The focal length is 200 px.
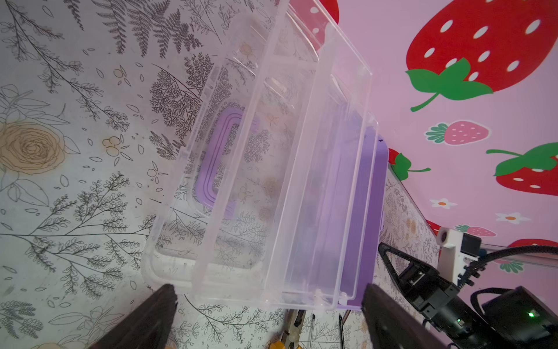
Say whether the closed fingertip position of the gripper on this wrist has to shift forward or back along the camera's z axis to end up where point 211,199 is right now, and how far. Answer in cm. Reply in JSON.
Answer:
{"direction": "forward", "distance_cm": 14.7}

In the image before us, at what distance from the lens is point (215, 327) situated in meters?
0.238

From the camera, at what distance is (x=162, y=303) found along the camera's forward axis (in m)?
0.082

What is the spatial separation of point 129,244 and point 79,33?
187 millimetres

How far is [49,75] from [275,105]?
0.239m

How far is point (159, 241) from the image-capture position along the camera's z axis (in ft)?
0.680

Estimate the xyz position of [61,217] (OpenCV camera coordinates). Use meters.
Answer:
(-0.179, 0.027, 0.166)

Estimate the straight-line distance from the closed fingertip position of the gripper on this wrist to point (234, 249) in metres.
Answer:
0.171

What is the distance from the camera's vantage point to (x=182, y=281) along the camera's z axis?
0.717 feet

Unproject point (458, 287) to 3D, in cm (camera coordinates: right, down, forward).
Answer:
(30.7, 15.9, 31.8)

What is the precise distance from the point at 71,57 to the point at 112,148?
79 millimetres

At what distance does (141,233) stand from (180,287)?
0.228 ft

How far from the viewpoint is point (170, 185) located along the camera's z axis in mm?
215

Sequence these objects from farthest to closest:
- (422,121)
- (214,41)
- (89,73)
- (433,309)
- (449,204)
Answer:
(449,204) → (422,121) → (433,309) → (214,41) → (89,73)

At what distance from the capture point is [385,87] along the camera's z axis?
1.297 feet

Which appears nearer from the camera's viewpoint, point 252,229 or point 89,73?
point 89,73

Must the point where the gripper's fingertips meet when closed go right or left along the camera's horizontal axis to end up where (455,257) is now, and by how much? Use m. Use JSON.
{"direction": "right", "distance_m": 0.305}

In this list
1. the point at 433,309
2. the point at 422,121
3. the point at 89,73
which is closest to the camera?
the point at 89,73

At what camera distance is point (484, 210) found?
55.4 cm

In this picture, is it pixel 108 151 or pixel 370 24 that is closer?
pixel 108 151

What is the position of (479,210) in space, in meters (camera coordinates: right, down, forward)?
(0.602, 0.073, 0.562)

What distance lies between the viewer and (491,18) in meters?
0.265

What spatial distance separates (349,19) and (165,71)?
1.011ft

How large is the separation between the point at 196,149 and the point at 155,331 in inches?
7.31

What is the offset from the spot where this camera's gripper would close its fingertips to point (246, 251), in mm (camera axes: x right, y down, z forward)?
(-33, 36, 172)

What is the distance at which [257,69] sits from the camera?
0.939 feet

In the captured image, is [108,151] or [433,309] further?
[433,309]
